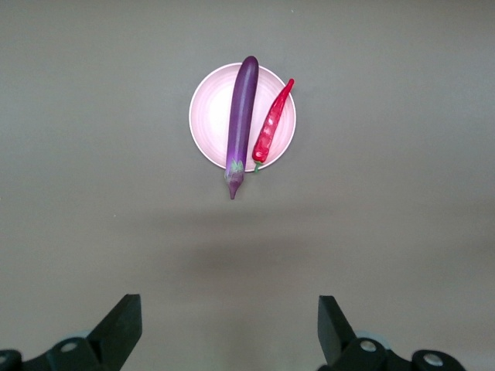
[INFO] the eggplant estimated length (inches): 9.8
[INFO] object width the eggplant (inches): 1.5
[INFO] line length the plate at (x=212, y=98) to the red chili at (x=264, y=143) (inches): 5.2
